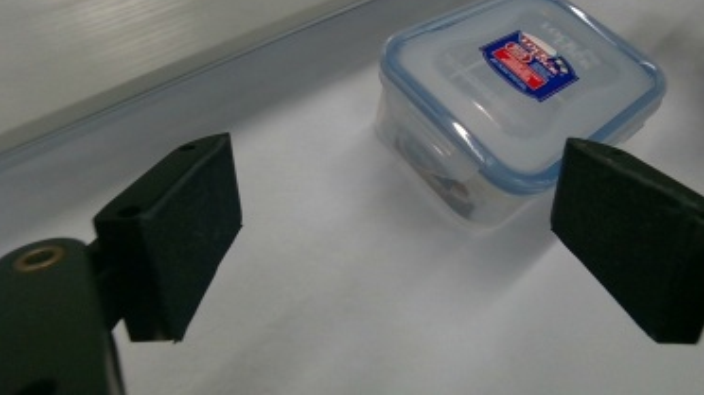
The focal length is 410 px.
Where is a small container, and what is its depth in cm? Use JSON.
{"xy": [510, 76], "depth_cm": 17.4}
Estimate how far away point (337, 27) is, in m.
0.255
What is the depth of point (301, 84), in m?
0.223
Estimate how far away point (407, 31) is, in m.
0.181
